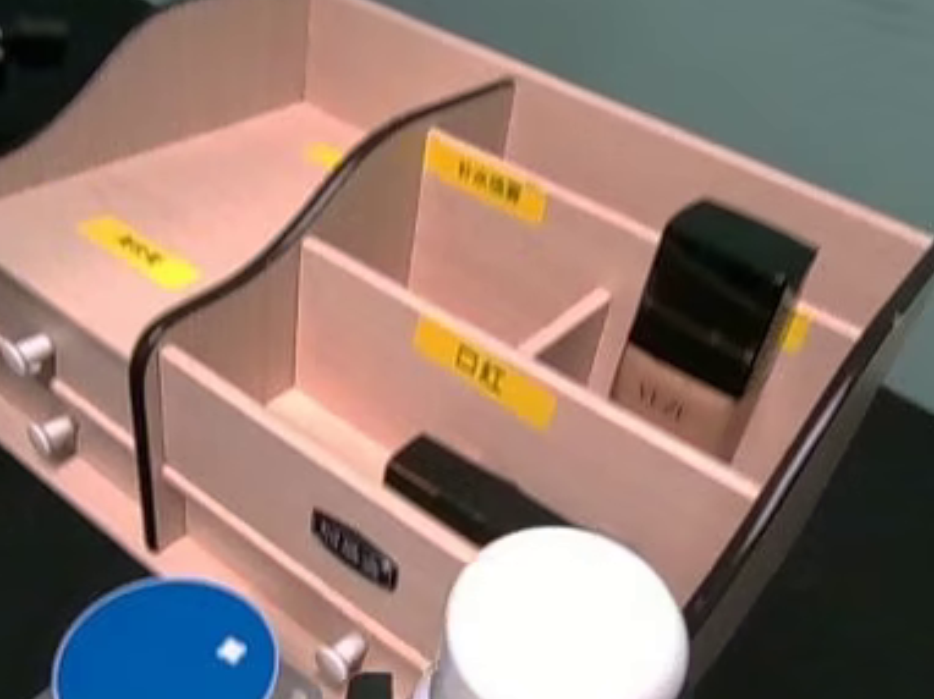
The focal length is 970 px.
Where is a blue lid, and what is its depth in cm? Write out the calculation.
Location: (167, 668)
Endpoints: (55, 668), (277, 668)
Apparent size = 277 - 55 = 222 px
Physical size ≈ 5.3 cm
Depth = focal length * physical size / apparent size = 970 * 5.3 / 222 = 23.2 cm
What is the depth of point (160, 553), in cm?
32.2
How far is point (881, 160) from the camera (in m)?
0.449
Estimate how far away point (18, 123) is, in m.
0.551
